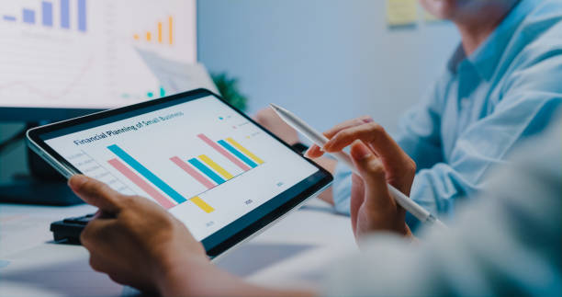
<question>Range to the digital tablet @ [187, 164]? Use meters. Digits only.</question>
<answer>0.442</answer>
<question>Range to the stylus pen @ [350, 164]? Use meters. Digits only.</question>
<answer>0.455</answer>
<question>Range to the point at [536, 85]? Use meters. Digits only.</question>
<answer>0.619</answer>
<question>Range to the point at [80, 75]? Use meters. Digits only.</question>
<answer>0.664</answer>
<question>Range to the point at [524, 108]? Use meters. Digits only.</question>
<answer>0.602</answer>
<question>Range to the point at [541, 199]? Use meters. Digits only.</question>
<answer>0.247</answer>
